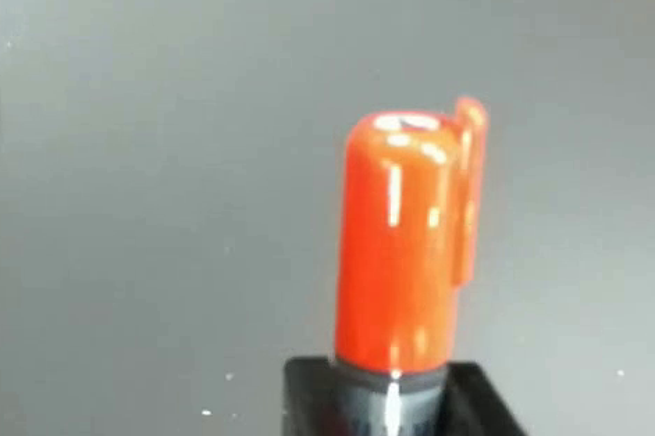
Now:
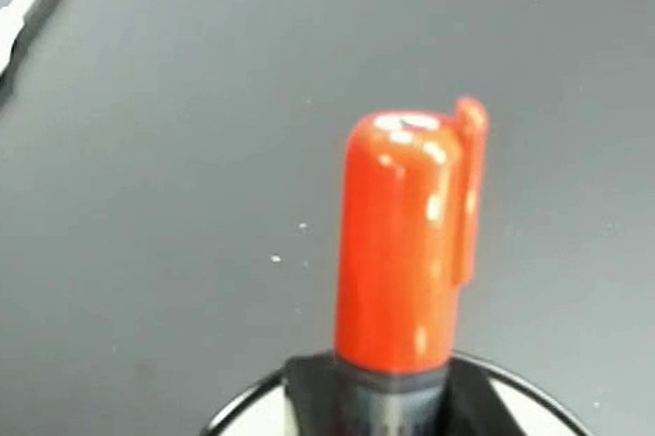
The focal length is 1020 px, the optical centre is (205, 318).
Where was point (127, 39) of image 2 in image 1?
[48, 204]
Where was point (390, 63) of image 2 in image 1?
[303, 197]
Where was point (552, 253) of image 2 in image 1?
hidden
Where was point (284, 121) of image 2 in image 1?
[205, 270]
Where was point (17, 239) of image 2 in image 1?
out of view
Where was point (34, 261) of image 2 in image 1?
out of view
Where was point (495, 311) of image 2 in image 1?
out of view
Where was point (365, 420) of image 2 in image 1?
moved
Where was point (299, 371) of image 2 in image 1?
on the gripper
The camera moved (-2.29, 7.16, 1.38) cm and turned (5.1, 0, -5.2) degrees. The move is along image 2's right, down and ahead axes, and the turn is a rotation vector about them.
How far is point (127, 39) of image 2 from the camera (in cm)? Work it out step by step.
Same point in image 1: (48, 204)
Lens distortion: small
With the camera's turn undone = (48, 204) rotated by (-5.1, 0, 5.2) degrees = (56, 281)
Disparity in y = 281 - 39 = 242 px
Pixels from centre = 281 - 318 = -37 px
Depth = (focal length * move down - pixels from centre * move ahead) / disparity = (1020 * 7.16 - (-37) * 1.38) / 242 = (7303.2 - (-51.06)) / 242 = 7354.26 / 242 = 30.4 cm
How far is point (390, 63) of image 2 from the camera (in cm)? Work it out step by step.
Same point in image 1: (303, 197)
Lens distortion: small
With the camera's turn undone = (303, 197) rotated by (-5.1, 0, 5.2) degrees = (309, 298)
Disparity in y = 298 - 63 = 235 px
Pixels from centre = 298 - 318 = -20 px
Depth = (focal length * move down - pixels from centre * move ahead) / disparity = (1020 * 7.16 - (-20) * 1.38) / 235 = (7303.2 - (-27.6)) / 235 = 7330.8 / 235 = 31.2 cm
